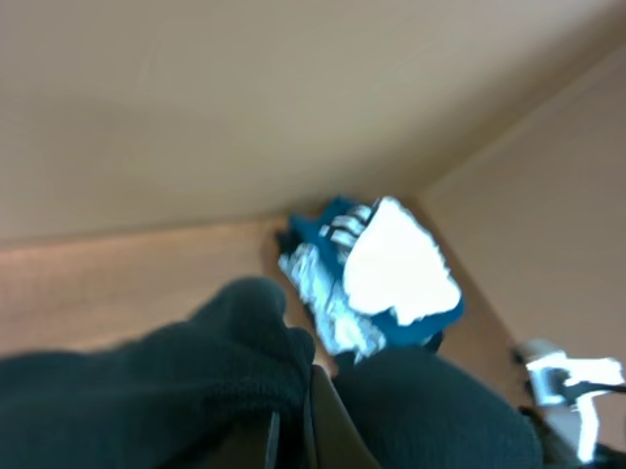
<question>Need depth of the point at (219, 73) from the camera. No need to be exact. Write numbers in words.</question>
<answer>thirty-nine centimetres</answer>
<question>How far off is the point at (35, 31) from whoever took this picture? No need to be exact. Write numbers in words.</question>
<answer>twenty-eight centimetres</answer>
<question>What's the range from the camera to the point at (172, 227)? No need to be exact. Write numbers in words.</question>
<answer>sixty-two centimetres</answer>
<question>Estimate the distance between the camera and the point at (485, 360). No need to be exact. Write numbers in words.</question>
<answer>eighty-three centimetres</answer>
